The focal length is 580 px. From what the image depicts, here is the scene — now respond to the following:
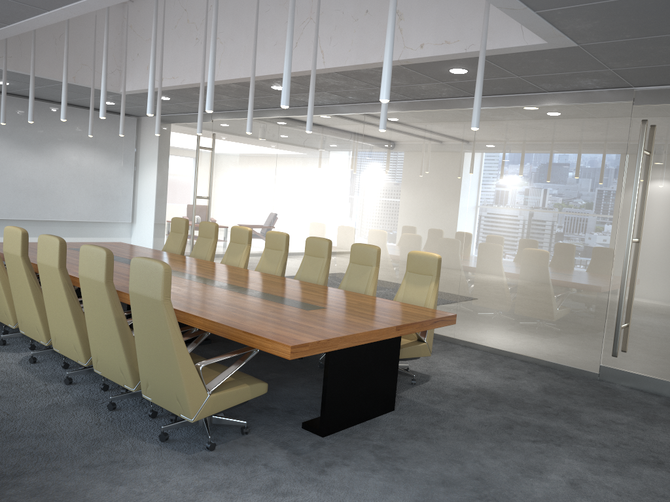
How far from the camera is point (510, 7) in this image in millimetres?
4434

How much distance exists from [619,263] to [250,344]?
15.9ft

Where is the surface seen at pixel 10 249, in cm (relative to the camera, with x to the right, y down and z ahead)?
(-314, -2, 561)

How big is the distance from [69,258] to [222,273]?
6.62 ft

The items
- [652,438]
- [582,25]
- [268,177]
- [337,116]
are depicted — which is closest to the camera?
[582,25]

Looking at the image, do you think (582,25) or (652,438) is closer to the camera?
(582,25)

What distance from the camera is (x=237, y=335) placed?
437 cm

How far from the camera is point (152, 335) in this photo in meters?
4.13

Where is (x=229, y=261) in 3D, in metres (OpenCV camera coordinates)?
(-1.58, 0.16, 8.75)

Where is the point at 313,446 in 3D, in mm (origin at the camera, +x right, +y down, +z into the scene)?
(-165, 1522, 4505)

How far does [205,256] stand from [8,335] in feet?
10.5

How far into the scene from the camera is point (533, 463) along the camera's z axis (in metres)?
4.54

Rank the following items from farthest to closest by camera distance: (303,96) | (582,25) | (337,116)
(337,116), (303,96), (582,25)

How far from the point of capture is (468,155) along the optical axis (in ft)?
26.8

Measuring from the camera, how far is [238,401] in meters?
4.39

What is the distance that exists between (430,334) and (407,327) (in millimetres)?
1445

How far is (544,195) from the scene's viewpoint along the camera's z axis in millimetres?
7475

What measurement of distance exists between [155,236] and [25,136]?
3.34 meters

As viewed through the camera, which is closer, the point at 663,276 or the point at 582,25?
the point at 582,25

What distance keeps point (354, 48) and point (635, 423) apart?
4.96 meters

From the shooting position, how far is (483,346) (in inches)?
317

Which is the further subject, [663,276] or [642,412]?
[663,276]

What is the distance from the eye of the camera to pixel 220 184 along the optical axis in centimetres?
1184
